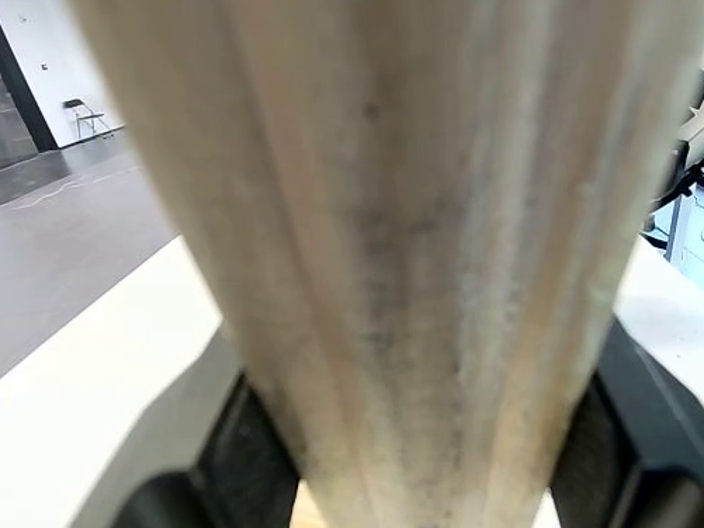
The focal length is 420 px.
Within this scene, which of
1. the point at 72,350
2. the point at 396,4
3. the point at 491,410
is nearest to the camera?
the point at 396,4

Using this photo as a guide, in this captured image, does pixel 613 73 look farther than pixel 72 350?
No

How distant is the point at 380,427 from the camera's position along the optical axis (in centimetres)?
6.0

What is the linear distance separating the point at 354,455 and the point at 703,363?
1.240 feet

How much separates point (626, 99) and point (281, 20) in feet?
0.111

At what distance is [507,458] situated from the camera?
2.43 inches

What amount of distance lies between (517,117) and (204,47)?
3.0 centimetres

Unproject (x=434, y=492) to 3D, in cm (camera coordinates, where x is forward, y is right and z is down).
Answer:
(6.4, 1.3, 3.5)

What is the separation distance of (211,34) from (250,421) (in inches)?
1.87

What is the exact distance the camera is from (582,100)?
0.040 meters

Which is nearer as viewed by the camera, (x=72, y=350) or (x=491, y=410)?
(x=491, y=410)

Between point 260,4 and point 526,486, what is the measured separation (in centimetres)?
7.3

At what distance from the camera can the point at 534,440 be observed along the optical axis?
0.199 feet

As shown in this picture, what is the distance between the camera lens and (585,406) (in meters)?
0.058

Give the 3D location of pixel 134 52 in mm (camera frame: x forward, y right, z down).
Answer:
(42, -20, -20)

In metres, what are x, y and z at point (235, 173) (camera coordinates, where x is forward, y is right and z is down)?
(0.047, -0.012, -0.010)

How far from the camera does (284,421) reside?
0.211ft

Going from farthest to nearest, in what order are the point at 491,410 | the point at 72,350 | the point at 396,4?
1. the point at 72,350
2. the point at 491,410
3. the point at 396,4

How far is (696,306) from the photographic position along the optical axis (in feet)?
1.190

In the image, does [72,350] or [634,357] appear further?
[72,350]

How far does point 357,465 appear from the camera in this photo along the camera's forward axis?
0.213 feet

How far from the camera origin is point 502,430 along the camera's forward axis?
0.059 metres
